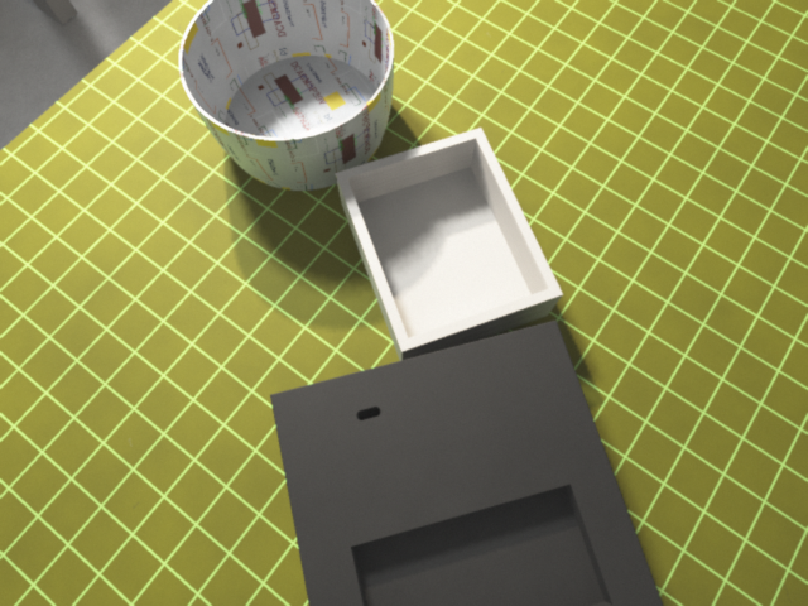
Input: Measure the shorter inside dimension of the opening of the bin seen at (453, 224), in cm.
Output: 6.9
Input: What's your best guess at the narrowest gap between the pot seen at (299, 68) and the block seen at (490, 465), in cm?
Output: 10.9
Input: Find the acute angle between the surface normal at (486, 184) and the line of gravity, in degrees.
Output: 89
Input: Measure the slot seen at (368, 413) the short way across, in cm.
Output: 0.4
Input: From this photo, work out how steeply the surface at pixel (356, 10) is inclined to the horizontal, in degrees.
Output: 88
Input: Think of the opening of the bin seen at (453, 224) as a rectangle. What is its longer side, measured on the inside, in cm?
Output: 8.8
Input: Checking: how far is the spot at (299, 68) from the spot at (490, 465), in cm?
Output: 25.4
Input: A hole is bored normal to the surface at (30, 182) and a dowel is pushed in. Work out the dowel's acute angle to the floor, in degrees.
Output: 90
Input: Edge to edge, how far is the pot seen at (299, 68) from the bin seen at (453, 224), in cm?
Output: 0.8
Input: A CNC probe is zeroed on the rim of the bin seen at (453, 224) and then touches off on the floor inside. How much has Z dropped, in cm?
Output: 2.6
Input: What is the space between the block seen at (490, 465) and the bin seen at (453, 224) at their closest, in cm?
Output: 0.5
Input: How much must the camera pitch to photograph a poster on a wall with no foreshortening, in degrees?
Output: 70
